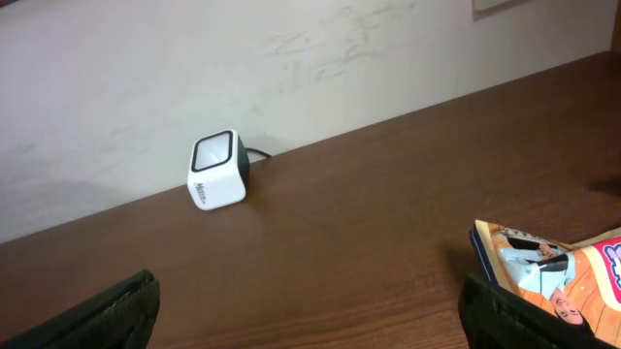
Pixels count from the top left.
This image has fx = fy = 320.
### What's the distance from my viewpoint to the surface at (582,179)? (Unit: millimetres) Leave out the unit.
330

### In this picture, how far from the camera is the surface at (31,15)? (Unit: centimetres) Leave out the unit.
51

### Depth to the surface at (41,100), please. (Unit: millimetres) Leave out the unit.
569

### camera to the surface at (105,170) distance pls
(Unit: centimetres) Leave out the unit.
64

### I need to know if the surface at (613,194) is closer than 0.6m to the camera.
yes

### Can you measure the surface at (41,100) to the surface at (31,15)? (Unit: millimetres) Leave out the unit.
142

